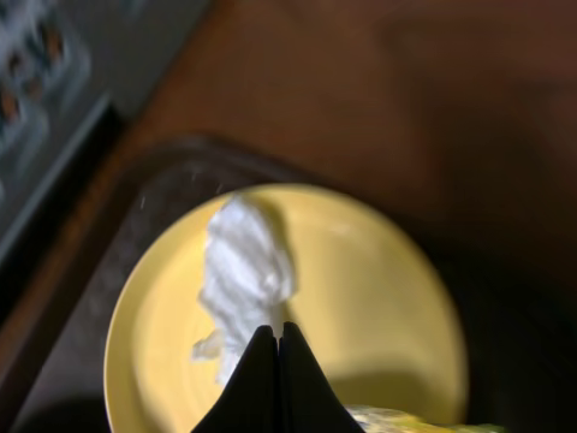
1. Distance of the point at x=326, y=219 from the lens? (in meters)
Roughly 0.233 m.
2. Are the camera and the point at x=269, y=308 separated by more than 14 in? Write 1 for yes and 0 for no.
0
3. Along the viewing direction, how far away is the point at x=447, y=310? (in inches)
Around 8.5 in.
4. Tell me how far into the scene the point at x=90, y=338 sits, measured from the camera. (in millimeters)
Somewhere near 221 mm.
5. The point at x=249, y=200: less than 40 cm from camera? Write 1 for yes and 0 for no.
1
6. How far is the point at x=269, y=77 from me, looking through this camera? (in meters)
0.278 m from the camera.
